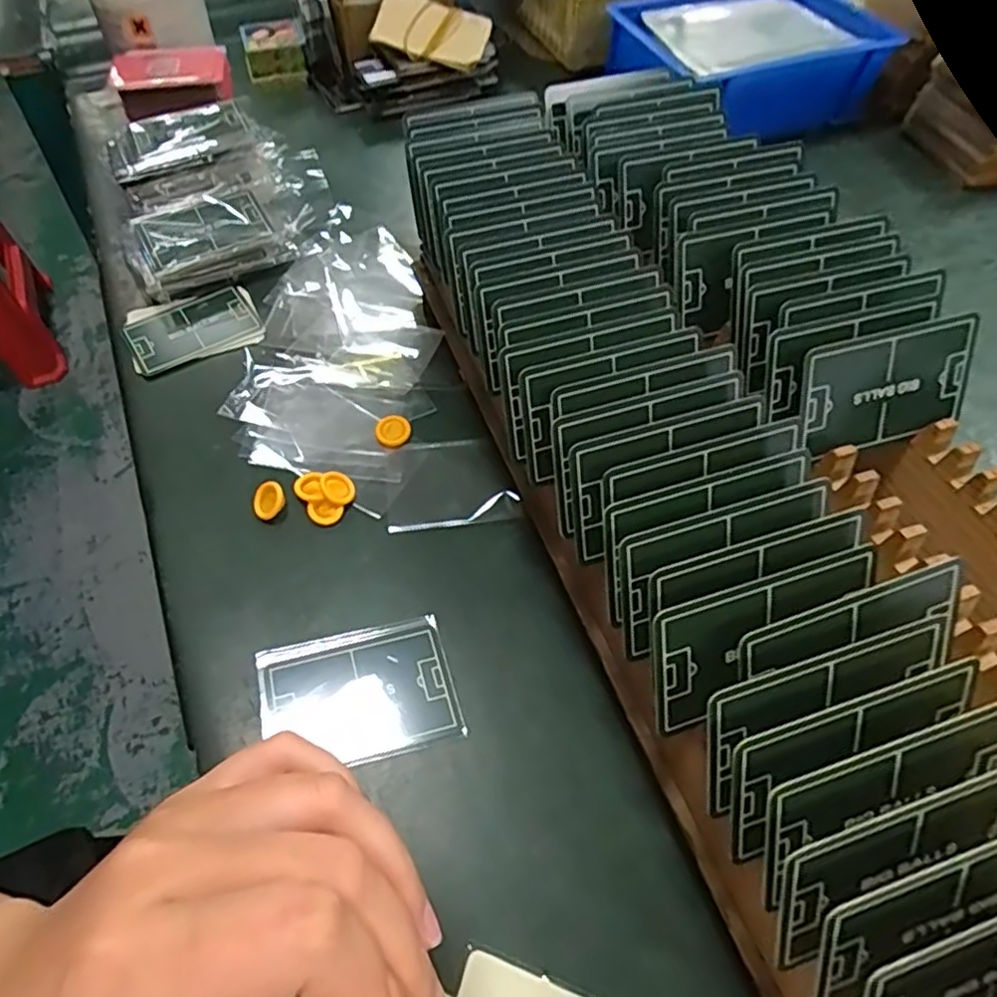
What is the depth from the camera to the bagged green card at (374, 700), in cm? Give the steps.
Opposite edges: (261, 723), (452, 679)
Actual size across the line of sight ≈ 9.1 cm
Apparent size = √((452 − 261)² + (723 − 679)²) = 196 px
Focal length ≈ 660 px
Distance = focal length × actual size / apparent size = 660 × 9.1 / 196 = 30.6 cm
